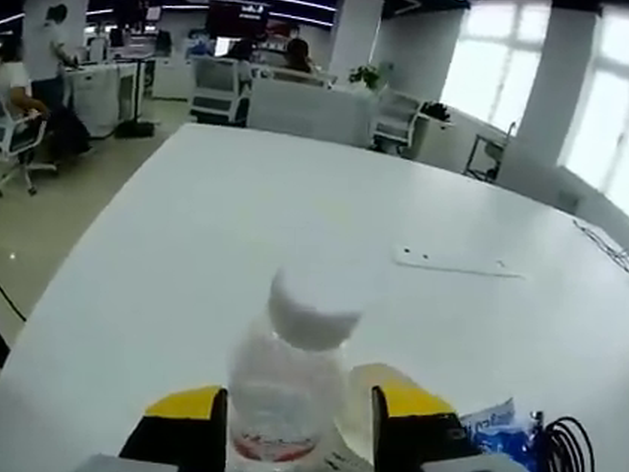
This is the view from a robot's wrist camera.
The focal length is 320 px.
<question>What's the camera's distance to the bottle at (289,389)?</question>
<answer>Around 106 millimeters</answer>
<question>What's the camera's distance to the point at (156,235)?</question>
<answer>Around 378 millimeters</answer>
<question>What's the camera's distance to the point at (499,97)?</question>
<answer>Around 2940 millimeters</answer>
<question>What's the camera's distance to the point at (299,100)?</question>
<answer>Around 999 millimeters</answer>
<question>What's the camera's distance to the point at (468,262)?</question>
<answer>Around 512 millimeters</answer>
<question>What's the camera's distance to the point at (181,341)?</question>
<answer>Around 257 millimeters</answer>
